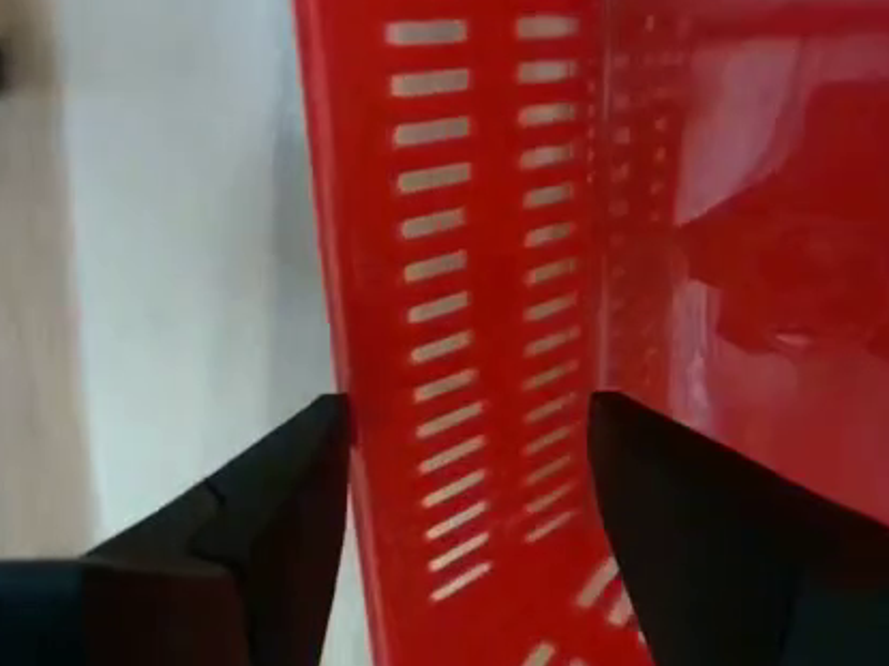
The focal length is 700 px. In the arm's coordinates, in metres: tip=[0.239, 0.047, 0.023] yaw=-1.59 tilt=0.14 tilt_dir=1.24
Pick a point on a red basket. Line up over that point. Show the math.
Red basket: pixel (480, 187)
Going straight down, the gripper lands at: (472, 398)
Offset right in the image ≈ 0.000 m
Offset up in the image ≈ 0.035 m
Image right, in the arm's axes = (cos(yaw), sin(yaw)) = (cos(-1.59), sin(-1.59)) = (-0.019, -1.000)
Image up, in the arm's axes = (-sin(yaw), cos(yaw)) = (1.000, -0.019)
Move = offset right · image right + offset up · image up = 0.000 · (-0.019, -1.000) + 0.035 · (1.000, -0.019) = (0.035, -0.001) m
Goal = tip + move = (0.239, 0.047) + (0.035, -0.001) = (0.274, 0.046) m
Length of the move = √(0.035² + (-0.001)²) = 0.035 m
Lined up before the move (within 0.02 m)? 0.035 ≥ 0.02, so no
